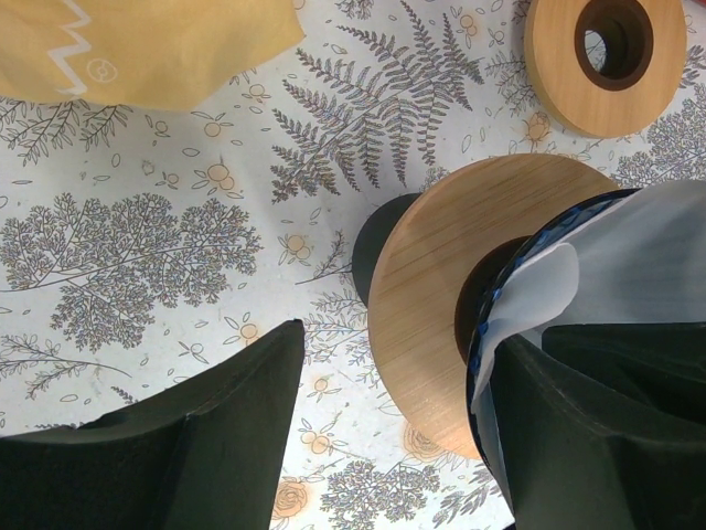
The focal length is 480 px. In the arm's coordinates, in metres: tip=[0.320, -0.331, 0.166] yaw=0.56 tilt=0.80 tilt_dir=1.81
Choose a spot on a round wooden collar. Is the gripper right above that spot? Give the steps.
Round wooden collar: at (489, 204)
Going straight down, the gripper lands at: (383, 319)
Error right in the picture: about 0.037 m
Error up in the picture: about 0.039 m
Picture right, in the arm's axes = (cos(yaw), sin(yaw)) = (cos(0.56), sin(0.56)) = (0.847, 0.531)
Picture up, in the arm's axes = (-sin(yaw), cos(yaw)) = (-0.531, 0.847)
Move = error right * picture right + error up * picture up = 0.037 * (0.847, 0.531) + 0.039 * (-0.531, 0.847) = (0.011, 0.053) m
Target = tip + move = (0.320, -0.331) + (0.011, 0.053) = (0.331, -0.278) m
Length of the move = sqrt(0.011^2 + 0.053^2) = 0.054 m
Lined up (within 0.02 m)? 0.054 >= 0.02, so no
